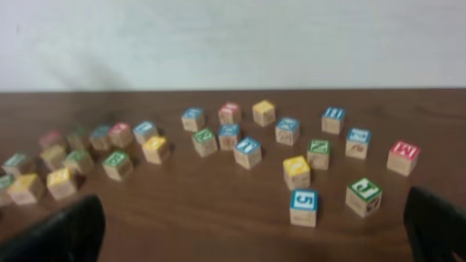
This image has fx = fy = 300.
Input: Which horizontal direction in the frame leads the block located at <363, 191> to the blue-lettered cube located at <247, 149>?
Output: left
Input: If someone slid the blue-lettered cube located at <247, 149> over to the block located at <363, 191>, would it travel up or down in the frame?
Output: down
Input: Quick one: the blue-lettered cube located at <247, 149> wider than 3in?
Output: no
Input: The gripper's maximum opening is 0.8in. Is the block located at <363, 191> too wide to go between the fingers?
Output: yes
